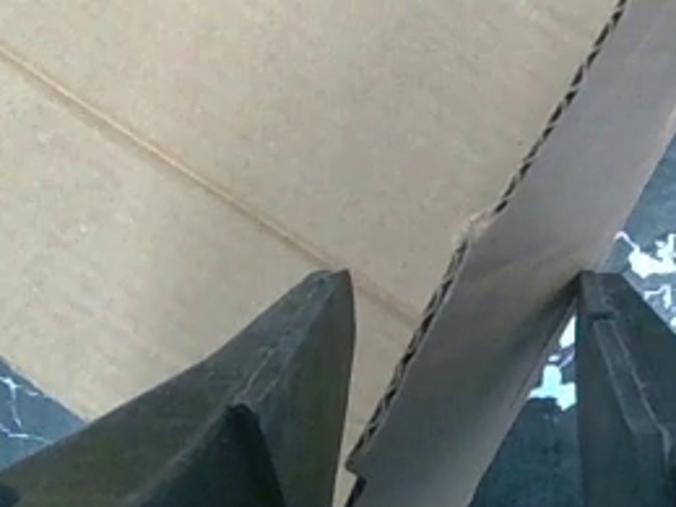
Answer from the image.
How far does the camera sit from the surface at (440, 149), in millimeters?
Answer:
Maybe 186 mm.
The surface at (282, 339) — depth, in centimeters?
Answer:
Roughly 11.7 cm from the viewpoint.
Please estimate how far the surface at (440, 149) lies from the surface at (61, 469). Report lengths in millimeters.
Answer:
111 mm
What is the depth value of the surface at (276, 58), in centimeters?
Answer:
19.7 cm from the camera.
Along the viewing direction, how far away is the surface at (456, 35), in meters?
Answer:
0.177 m.
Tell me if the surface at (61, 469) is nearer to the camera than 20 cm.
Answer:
yes
